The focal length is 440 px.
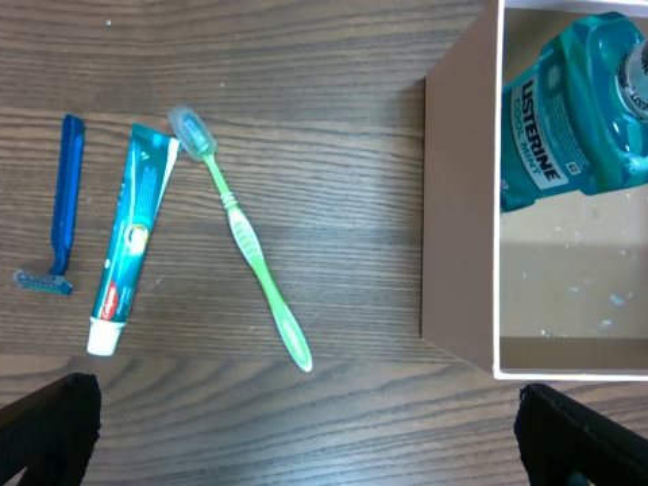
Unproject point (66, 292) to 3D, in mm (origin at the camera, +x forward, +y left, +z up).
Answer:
(261, 157, -30)

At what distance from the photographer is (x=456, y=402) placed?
0.30m

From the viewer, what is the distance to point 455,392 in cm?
30.6

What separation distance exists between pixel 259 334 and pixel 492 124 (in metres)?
0.19

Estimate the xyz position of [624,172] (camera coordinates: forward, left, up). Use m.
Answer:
(0.188, -0.126, 0.030)

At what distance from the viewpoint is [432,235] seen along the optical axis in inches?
11.16

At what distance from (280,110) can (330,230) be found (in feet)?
0.29

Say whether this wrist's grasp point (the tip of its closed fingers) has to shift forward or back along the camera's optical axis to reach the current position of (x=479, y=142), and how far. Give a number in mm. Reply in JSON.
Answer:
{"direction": "forward", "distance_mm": 120}

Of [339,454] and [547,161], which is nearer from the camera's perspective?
[547,161]

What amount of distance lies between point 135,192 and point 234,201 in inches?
2.40

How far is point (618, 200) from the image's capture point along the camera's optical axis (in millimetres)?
324

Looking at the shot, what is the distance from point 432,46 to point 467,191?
0.14 m

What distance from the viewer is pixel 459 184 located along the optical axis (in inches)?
9.49

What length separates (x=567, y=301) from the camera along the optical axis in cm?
31.6

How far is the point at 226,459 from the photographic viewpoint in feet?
0.94

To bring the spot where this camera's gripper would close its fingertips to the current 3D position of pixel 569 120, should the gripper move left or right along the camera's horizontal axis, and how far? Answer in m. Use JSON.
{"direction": "right", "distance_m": 0.114}

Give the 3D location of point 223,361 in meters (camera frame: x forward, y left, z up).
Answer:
(0.287, 0.067, -0.078)

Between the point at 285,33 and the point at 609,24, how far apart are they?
194mm

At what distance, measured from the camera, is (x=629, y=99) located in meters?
0.18

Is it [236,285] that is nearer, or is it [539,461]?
[539,461]

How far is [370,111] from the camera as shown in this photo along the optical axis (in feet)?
1.01

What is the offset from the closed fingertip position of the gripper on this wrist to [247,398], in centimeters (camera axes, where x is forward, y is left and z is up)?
(19.3, 4.6, -6.9)

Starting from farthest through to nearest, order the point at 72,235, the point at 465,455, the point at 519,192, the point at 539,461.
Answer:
the point at 465,455
the point at 72,235
the point at 519,192
the point at 539,461

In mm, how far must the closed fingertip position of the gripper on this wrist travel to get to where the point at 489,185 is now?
147

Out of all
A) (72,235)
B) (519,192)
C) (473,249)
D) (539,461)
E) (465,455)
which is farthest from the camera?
(465,455)

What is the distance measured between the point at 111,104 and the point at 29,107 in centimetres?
5.3

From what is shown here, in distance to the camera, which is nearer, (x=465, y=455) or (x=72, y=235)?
(x=72, y=235)
